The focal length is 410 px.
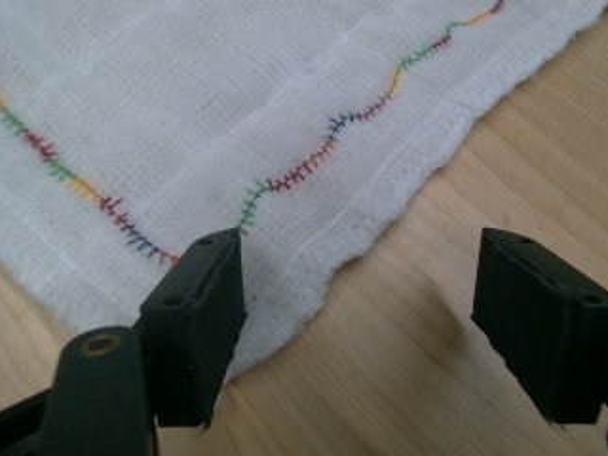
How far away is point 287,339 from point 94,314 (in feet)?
0.162

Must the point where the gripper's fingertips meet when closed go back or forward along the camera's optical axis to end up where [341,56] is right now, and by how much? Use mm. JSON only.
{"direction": "forward", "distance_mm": 30}

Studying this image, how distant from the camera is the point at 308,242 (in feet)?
0.382

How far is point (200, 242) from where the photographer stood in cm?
8.8

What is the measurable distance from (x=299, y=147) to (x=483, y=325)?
0.239ft

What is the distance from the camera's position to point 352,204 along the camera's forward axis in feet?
0.399

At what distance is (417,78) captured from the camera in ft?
0.459

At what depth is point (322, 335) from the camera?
4.23 inches

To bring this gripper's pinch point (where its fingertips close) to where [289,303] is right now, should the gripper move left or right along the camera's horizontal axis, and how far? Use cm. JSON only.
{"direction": "left", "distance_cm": 1.8}

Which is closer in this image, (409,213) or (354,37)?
(409,213)

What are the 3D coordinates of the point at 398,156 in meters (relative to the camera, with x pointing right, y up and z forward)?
(0.030, 0.022, 0.128)

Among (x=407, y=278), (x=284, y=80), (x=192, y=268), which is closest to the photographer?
(x=192, y=268)

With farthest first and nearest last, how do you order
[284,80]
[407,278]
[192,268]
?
[284,80]
[407,278]
[192,268]

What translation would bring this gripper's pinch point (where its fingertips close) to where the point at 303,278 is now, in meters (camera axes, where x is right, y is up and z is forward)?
(-0.015, -0.007, 0.001)

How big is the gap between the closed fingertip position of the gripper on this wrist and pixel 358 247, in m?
0.004

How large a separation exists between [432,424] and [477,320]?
2.9 cm

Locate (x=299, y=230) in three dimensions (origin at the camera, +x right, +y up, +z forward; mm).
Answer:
(-1, -1, 118)

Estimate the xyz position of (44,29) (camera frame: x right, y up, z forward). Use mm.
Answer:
(-85, 66, 140)

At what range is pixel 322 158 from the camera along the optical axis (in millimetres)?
127

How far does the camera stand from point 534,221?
122 mm

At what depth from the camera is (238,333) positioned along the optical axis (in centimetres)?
10.0

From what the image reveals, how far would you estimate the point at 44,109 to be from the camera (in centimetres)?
12.9

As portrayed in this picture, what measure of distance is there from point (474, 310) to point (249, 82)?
98 millimetres

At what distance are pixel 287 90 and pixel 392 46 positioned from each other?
0.042 meters

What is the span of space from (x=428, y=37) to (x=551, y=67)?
0.047 meters

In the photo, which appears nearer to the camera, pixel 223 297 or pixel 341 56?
pixel 223 297

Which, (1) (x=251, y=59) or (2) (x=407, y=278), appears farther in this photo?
(1) (x=251, y=59)
